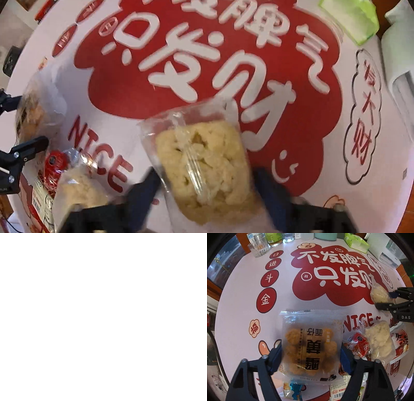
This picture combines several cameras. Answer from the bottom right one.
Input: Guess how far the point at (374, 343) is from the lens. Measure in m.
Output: About 0.100 m.
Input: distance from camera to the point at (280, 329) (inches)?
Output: I'd say 5.5 in.
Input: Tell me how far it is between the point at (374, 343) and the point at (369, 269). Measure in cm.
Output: roughly 25.3 cm
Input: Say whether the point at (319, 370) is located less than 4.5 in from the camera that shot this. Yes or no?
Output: Yes.
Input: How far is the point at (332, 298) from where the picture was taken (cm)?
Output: 15.1 cm.
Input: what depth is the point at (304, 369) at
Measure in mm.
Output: Roughly 84 mm.
